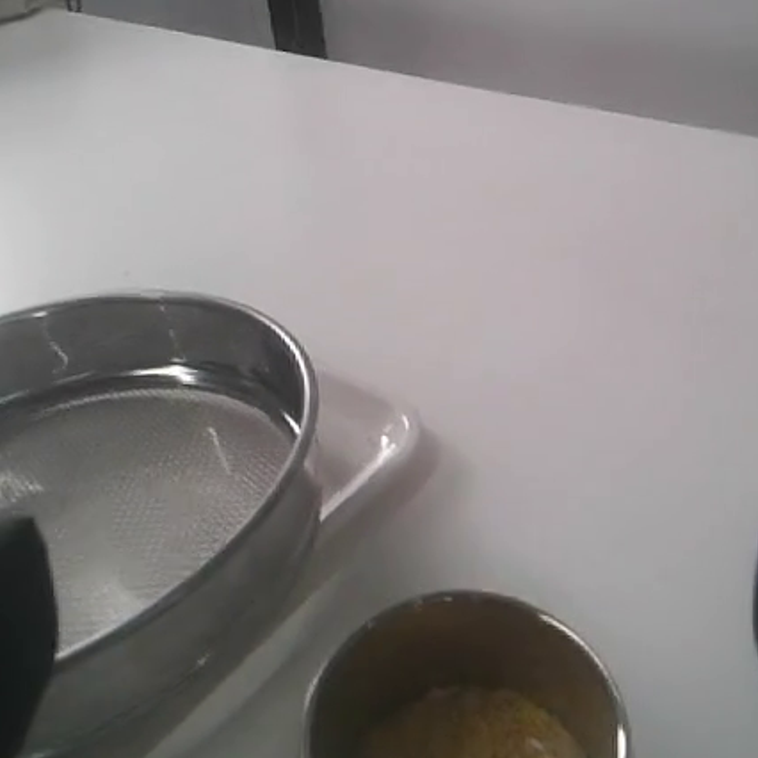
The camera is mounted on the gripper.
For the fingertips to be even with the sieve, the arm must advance 13.7 centimetres.
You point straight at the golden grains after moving 2.2 centimetres to the right and 9.8 centimetres down.
